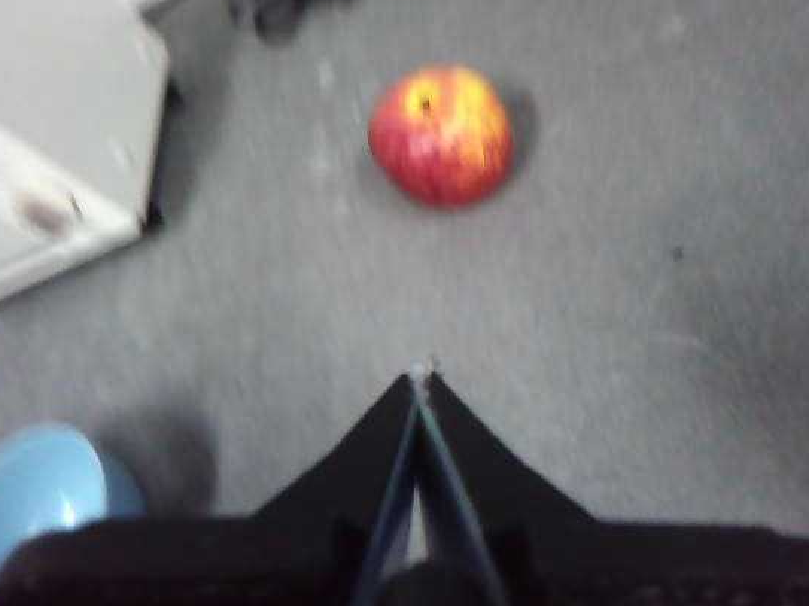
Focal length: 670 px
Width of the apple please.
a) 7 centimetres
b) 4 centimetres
a) 7 centimetres

